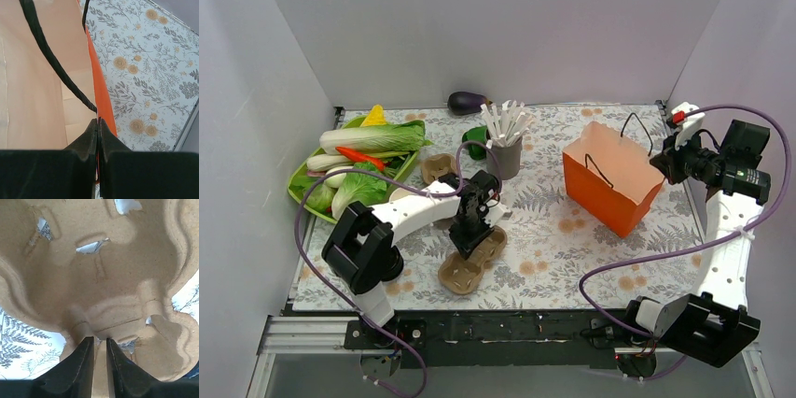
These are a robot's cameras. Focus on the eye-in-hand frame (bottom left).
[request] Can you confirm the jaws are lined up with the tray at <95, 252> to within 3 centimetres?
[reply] no
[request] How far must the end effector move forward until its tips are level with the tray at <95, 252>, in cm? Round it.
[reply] Close to 4 centimetres.
